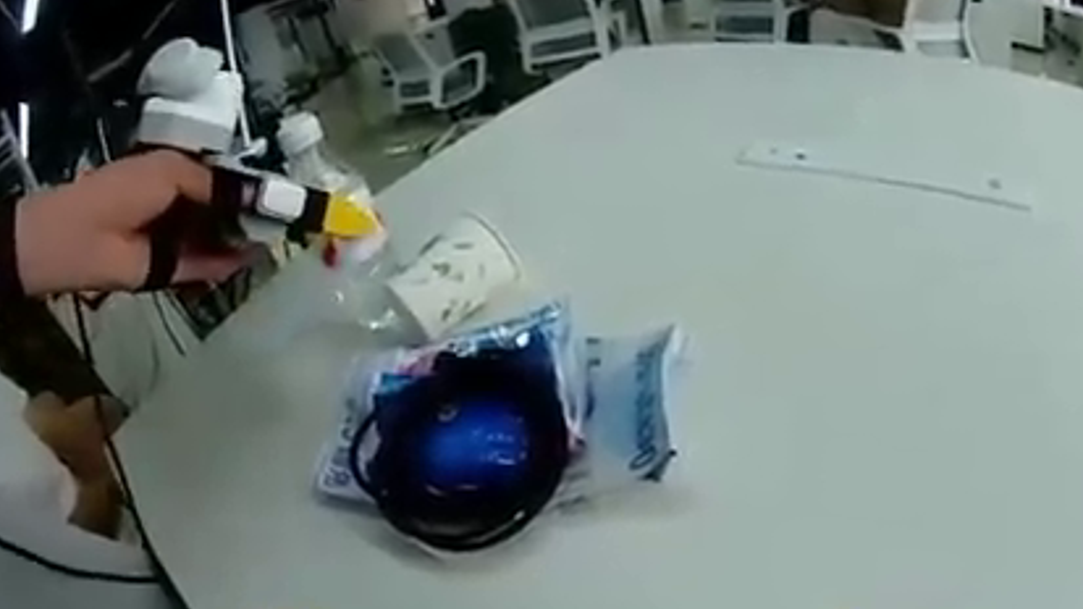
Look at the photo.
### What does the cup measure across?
approx. 5.7 centimeters

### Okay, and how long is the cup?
approx. 8.2 centimeters

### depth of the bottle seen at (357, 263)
approx. 38.0 centimeters

